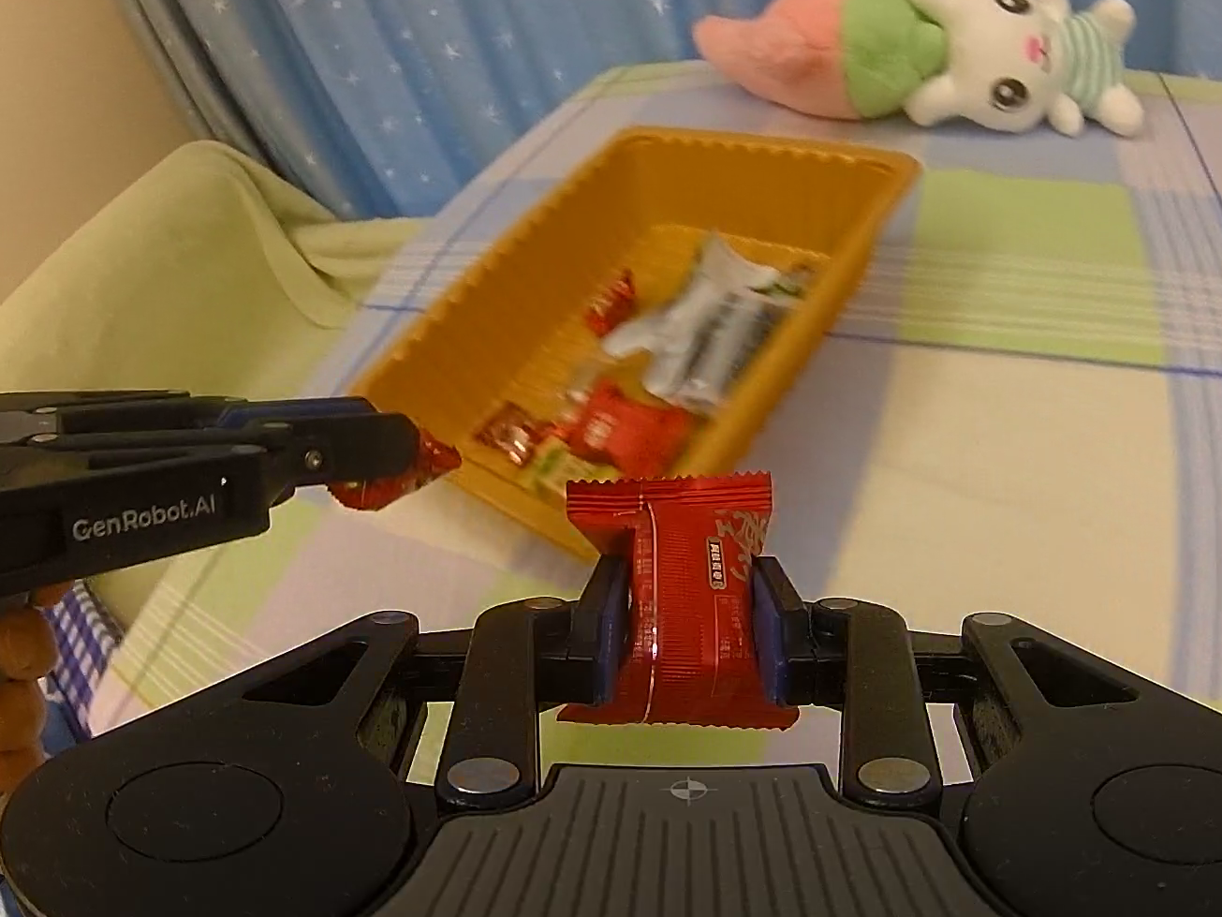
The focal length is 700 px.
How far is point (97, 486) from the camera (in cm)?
9.5
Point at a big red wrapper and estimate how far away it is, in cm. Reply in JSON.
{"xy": [691, 537], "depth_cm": 13.9}
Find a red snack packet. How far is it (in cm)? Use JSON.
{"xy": [613, 304], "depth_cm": 41.0}
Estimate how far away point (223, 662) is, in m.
0.319
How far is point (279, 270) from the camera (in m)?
1.163
